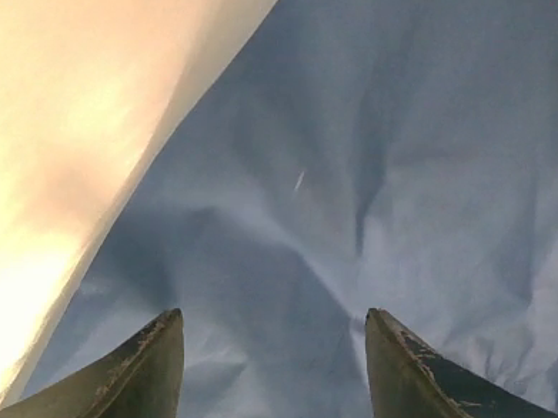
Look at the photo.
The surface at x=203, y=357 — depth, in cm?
16.3 cm
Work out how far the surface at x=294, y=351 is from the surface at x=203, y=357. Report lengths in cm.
2.9 cm
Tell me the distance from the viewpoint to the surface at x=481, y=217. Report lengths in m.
0.160 m
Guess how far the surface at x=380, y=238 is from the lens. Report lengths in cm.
15.6 cm
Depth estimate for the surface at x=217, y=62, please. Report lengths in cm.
12.5 cm
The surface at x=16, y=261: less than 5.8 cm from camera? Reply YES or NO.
NO
